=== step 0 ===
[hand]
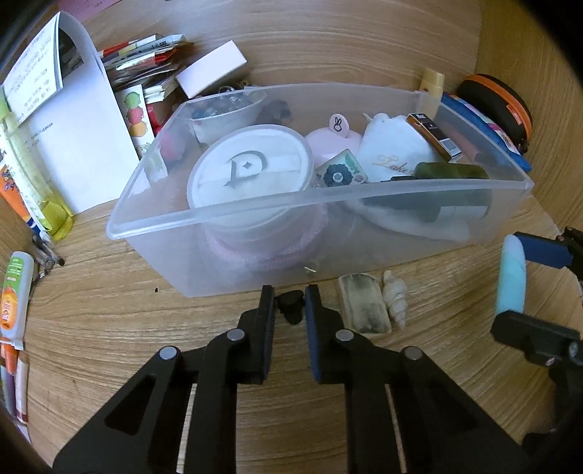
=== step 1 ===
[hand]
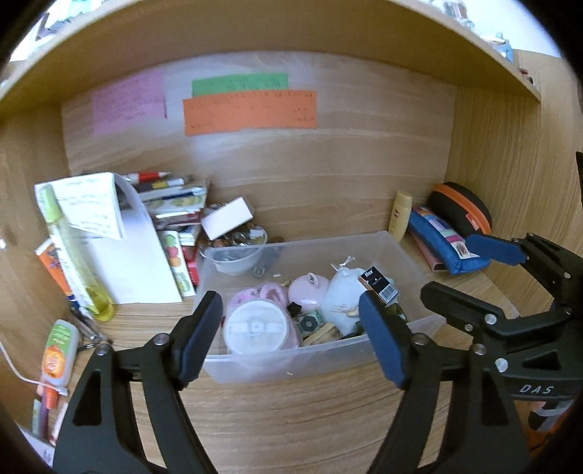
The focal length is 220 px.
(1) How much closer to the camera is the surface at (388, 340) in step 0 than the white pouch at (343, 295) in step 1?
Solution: 13.2cm
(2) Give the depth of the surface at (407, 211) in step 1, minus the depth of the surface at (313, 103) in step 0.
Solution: 19.3cm
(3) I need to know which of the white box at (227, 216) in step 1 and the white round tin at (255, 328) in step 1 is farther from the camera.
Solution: the white box
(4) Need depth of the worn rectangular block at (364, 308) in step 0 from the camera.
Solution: 11.3cm
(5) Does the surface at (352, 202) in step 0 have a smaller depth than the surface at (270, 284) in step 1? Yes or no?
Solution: yes
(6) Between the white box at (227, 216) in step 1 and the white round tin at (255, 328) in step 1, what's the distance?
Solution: 16.6cm
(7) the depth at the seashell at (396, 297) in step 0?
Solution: 11.5cm
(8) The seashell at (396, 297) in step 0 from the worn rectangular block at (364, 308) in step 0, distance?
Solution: 2.0cm
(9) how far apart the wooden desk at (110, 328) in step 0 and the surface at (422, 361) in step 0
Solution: 18.2cm
